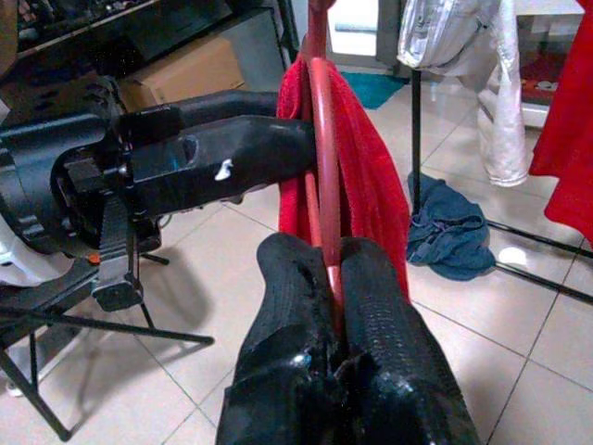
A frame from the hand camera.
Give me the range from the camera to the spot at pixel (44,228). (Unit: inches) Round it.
Roughly 5 inches.

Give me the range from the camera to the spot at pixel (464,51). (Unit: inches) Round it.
Roughly 29 inches.

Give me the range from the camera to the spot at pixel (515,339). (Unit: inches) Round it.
Roughly 34 inches.

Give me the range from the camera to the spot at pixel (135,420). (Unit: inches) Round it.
Roughly 38 inches.

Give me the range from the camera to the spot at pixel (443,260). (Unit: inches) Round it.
Roughly 40 inches.

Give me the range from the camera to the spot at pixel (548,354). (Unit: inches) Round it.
Roughly 33 inches.

